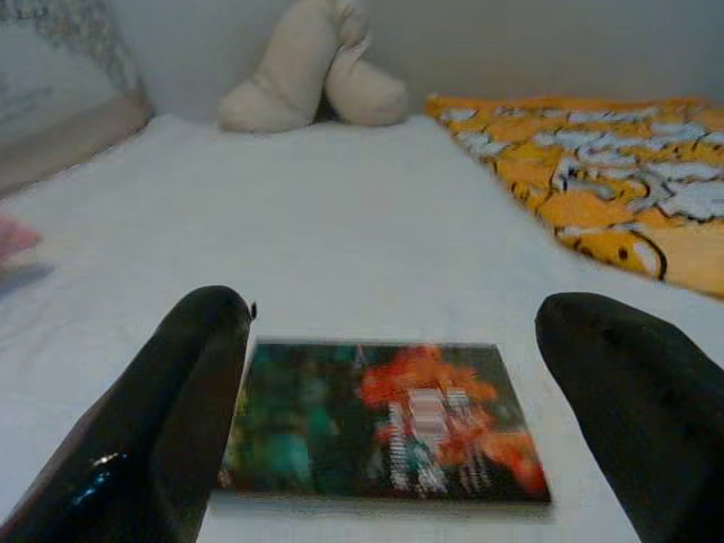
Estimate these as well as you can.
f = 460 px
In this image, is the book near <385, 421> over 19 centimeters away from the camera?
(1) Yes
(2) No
(1)
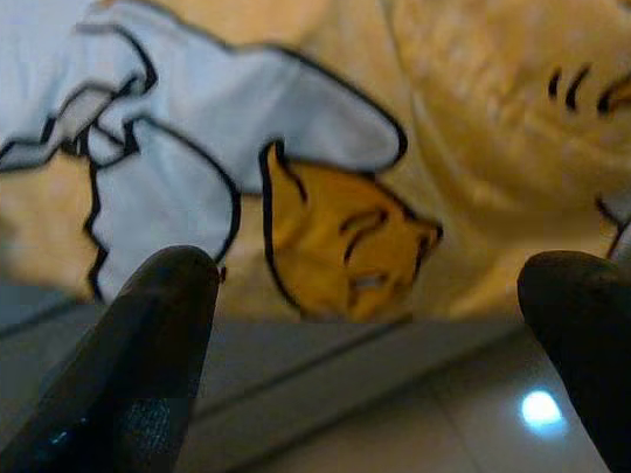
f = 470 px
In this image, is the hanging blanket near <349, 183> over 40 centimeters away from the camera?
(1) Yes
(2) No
(2)
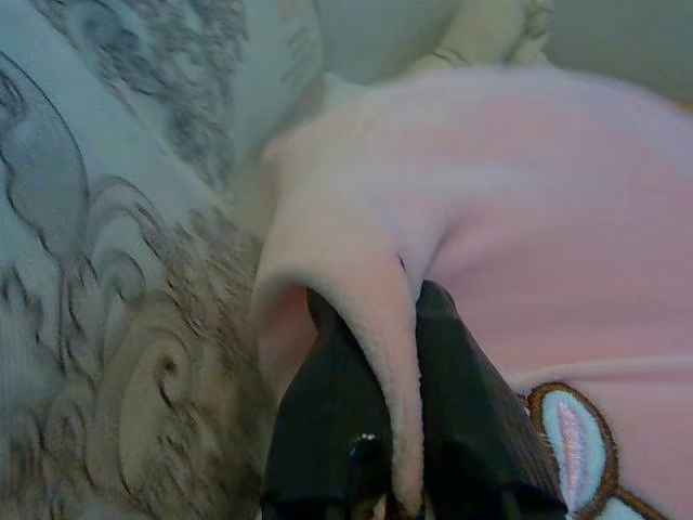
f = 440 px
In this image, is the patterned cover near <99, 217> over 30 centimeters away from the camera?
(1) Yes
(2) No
(2)
